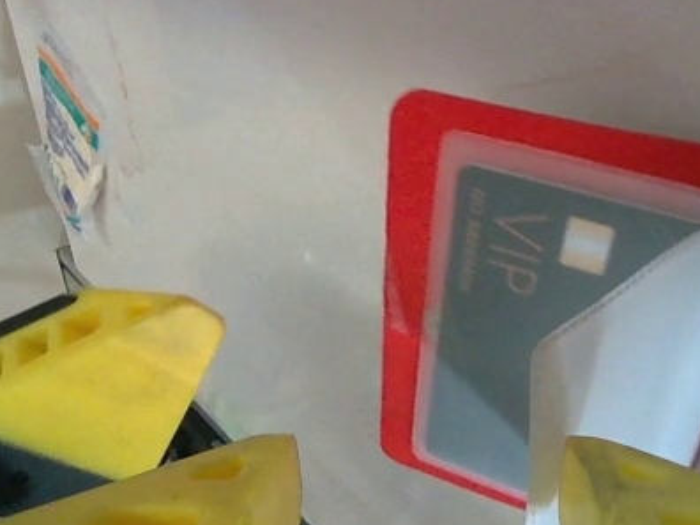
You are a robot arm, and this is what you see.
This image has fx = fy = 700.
Let me know the depth of the surface at <476, 188>. In inches, please.
=> 5.2 inches
For the surface at <559, 39> and the surface at <255, 235>, whose distance to the camera is larger?
=> The surface at <255, 235>
If you measured from the camera, would the surface at <311, 94> or the surface at <483, 373> be closer?
=> The surface at <483, 373>
10 inches: is the surface at <34, 197> farther than that from the camera? Reply YES or NO.
=> YES
How far does the camera sit from the surface at <319, 280>, in inches?
=> 10.3 inches
Tell me how far it is between the surface at <319, 280> and the surface at <476, 188>. In inches, please.
=> 5.4 inches
